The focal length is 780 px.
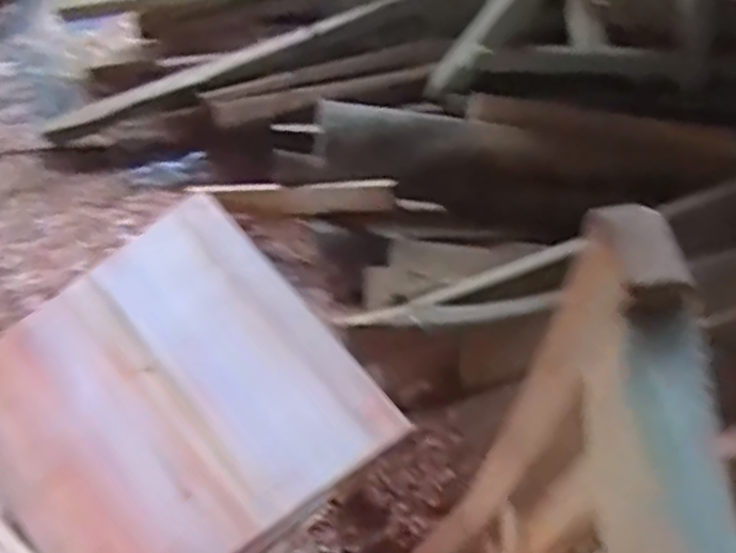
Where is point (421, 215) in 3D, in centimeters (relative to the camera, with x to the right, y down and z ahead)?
(10.1, -11.5, 146.6)

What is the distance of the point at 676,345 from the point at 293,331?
2.201 ft

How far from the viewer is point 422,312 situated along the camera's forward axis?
1296mm

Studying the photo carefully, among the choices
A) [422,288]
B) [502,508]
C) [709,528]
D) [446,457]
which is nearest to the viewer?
[709,528]

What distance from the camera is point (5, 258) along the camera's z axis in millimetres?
1490

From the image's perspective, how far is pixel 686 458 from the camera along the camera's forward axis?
35.8cm

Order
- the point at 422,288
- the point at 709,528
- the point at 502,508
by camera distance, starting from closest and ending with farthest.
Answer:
1. the point at 709,528
2. the point at 502,508
3. the point at 422,288

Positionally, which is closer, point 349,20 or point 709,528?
point 709,528

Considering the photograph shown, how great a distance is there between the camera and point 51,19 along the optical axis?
1645 millimetres

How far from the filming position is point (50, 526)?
864 mm

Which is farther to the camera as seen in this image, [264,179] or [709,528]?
[264,179]

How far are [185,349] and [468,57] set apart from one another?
83.5 centimetres

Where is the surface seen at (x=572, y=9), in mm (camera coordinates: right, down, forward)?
(394, -516, 1504)

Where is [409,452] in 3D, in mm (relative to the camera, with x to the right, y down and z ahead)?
(68, 291, 1289)

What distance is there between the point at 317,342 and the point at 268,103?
72.8 cm

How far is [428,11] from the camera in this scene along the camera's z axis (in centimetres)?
160.3

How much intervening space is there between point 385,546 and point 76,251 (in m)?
0.814

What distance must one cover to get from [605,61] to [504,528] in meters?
1.059

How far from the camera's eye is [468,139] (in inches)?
57.83

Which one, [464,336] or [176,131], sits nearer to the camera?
[464,336]

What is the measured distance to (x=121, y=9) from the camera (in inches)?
65.33

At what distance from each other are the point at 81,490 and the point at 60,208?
0.849 metres

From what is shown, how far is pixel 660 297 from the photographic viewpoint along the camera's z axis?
0.369m
